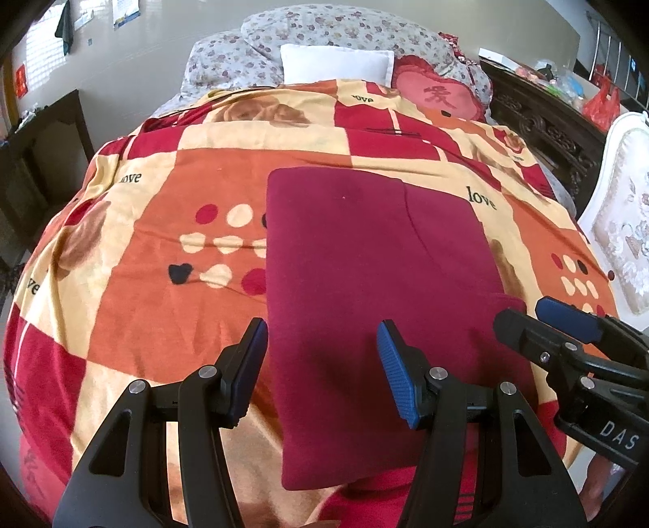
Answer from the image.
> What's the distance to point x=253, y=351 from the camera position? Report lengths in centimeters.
approx. 9.2 cm
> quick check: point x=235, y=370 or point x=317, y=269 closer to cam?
point x=235, y=370
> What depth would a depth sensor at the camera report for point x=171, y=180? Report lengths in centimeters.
approx. 28.6 cm
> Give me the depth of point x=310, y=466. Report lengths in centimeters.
approx. 10.3 cm
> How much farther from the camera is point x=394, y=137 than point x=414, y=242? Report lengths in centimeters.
approx. 13.4 cm
